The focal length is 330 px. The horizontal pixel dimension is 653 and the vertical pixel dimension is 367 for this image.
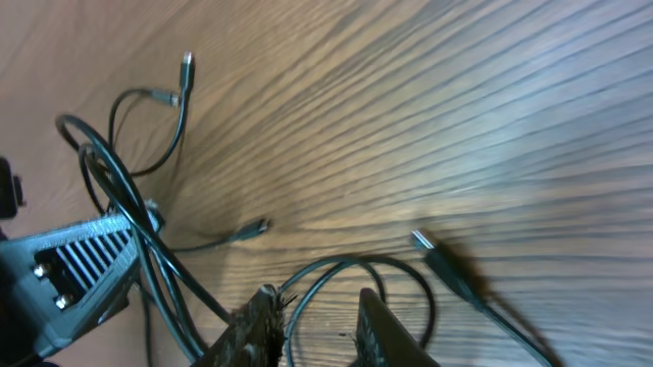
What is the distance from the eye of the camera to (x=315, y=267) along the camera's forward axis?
219mm

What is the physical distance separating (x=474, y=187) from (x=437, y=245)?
36 mm

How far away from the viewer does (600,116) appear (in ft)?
0.446

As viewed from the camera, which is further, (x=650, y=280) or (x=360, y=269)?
(x=360, y=269)

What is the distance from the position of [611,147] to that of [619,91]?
2.3 centimetres

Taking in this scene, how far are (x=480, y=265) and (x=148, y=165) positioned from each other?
12.14 inches

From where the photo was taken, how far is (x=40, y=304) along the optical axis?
176 millimetres

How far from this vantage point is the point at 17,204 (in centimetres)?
22.0

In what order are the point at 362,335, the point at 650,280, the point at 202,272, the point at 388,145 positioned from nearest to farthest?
the point at 362,335 → the point at 650,280 → the point at 388,145 → the point at 202,272

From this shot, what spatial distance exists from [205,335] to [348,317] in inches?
6.10

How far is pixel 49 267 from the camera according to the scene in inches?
7.14

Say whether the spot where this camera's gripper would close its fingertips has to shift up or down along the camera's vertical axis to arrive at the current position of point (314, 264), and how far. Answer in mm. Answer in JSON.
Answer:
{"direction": "down", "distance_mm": 20}

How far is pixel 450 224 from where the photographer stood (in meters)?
0.171

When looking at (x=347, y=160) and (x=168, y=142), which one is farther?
(x=168, y=142)

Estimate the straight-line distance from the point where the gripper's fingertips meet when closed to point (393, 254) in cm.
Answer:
10.3

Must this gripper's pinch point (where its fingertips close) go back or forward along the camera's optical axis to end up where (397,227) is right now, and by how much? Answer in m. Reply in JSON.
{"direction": "forward", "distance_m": 0.093}

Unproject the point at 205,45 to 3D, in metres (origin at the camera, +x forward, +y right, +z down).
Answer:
(0.273, -0.098, -0.113)

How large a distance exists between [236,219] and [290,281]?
0.067 metres

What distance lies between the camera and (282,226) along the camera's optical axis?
0.771 ft

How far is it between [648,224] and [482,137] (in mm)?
71

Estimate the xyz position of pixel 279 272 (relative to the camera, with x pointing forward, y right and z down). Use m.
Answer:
(0.239, -0.032, 0.066)

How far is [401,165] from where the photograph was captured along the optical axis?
18.5 cm

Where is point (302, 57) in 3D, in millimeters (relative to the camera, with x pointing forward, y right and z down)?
(218, -14, -82)

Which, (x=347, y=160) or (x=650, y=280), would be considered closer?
(x=650, y=280)

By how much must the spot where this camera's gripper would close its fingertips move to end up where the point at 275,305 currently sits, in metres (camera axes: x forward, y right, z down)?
(-0.015, -0.011, -0.005)

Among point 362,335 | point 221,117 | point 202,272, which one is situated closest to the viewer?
point 362,335

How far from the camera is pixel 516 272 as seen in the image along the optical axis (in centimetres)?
15.5
